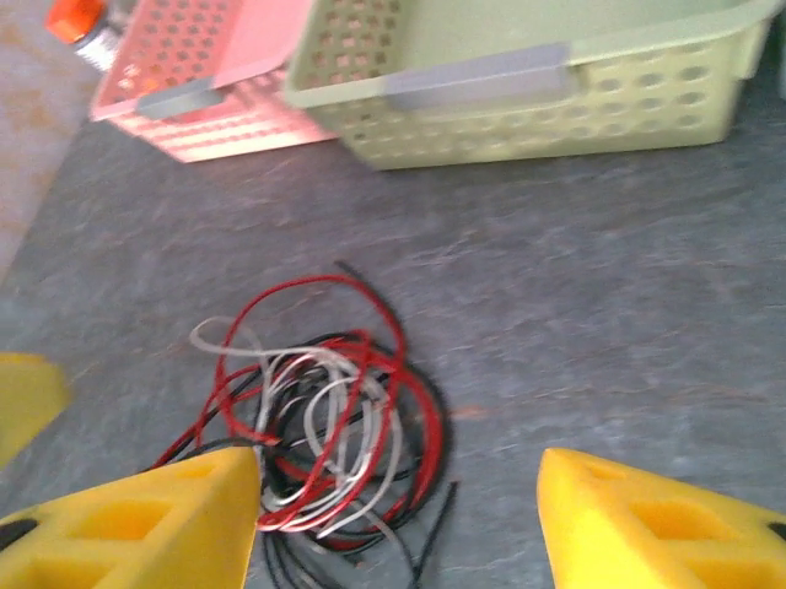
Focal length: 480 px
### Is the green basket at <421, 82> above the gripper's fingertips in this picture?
Yes.

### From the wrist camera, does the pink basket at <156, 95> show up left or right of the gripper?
My answer: left.

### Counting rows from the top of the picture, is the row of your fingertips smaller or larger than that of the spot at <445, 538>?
The row number is smaller for the fingertips.

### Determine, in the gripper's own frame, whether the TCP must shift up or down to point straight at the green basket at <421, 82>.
Move the gripper up.

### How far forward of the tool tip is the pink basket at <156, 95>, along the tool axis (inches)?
10.8 inches from the fingertips.

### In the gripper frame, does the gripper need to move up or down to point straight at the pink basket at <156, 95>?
Shift up.

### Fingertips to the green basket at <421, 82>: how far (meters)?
About 0.164 meters straight-line.

